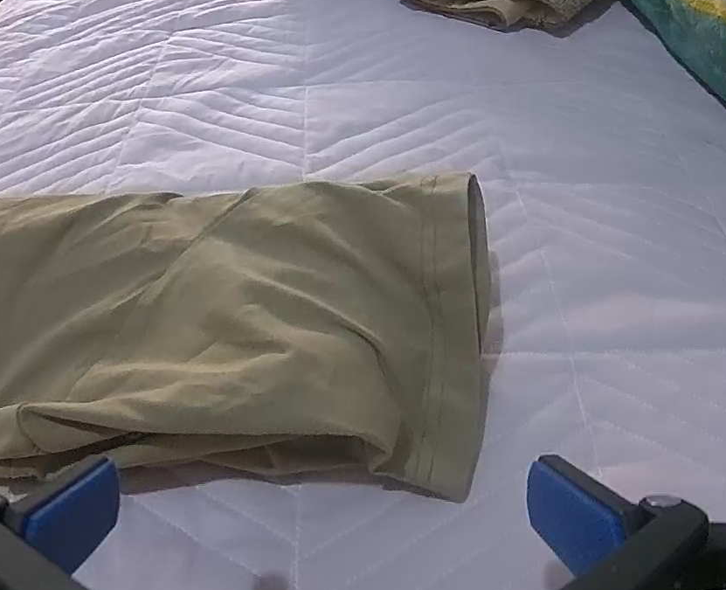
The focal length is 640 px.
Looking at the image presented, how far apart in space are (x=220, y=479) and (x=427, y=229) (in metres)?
0.14

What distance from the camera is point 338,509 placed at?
250 millimetres

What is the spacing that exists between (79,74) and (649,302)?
0.48m

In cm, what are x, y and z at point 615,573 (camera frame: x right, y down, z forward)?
(3.1, 3.3, 6.9)

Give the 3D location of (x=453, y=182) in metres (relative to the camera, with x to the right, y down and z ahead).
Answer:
(0.041, -0.050, 0.285)

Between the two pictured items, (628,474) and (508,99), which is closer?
(628,474)

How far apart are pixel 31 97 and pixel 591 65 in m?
0.48

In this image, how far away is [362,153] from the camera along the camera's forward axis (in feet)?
1.36

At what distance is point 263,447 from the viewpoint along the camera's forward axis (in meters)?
0.25

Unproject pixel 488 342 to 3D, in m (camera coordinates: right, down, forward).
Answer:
(0.061, 0.022, 0.307)

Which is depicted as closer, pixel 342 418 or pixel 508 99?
pixel 342 418

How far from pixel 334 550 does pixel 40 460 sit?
0.414ft

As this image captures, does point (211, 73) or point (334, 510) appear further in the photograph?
point (211, 73)

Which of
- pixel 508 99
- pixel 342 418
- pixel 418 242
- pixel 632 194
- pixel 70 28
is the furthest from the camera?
pixel 70 28

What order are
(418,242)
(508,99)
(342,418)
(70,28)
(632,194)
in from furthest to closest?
1. (70,28)
2. (508,99)
3. (632,194)
4. (418,242)
5. (342,418)

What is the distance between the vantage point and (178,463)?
0.858 feet

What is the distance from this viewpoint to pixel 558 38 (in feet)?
1.74

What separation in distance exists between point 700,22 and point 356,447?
433 mm

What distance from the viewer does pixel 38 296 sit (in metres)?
0.28

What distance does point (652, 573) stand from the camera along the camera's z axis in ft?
0.23

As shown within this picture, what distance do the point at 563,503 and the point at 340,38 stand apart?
0.50 metres

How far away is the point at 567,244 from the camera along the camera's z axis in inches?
13.85

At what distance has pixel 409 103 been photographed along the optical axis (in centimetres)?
45.5
